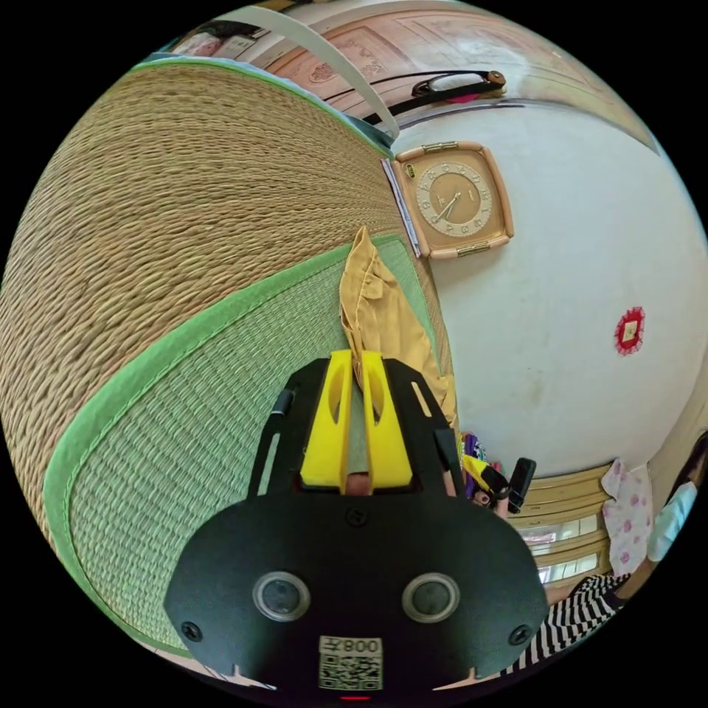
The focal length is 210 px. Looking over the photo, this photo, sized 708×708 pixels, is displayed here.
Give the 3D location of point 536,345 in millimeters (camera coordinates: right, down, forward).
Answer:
(834, -63, 747)

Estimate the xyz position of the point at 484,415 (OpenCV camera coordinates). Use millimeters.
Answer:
(799, 352, 1125)

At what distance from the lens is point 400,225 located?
0.504 meters

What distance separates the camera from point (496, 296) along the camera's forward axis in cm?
71.5

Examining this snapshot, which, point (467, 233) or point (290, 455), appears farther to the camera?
point (467, 233)

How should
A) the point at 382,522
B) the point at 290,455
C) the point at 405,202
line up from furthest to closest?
1. the point at 405,202
2. the point at 290,455
3. the point at 382,522

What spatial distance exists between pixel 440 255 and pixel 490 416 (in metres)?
1.023

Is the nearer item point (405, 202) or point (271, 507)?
point (271, 507)

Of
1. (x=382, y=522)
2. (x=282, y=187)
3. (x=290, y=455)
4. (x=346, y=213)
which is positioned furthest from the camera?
(x=346, y=213)

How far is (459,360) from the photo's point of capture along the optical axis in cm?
96.1

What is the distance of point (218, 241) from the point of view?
10.5 centimetres

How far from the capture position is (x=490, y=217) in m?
0.518

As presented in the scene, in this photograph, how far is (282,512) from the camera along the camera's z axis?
4.6cm

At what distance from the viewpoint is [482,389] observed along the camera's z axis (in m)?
1.012

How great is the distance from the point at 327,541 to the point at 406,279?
506mm

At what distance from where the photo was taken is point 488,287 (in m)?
0.708

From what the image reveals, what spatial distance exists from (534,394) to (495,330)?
1.658ft

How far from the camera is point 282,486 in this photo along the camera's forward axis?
2.26 inches

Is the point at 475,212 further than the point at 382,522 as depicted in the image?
Yes

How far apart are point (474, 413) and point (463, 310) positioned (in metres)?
0.697

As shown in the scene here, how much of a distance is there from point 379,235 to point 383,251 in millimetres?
32

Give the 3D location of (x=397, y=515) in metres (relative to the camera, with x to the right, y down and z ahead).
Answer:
(0.011, 0.042, 0.046)

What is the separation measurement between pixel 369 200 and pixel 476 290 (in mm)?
618
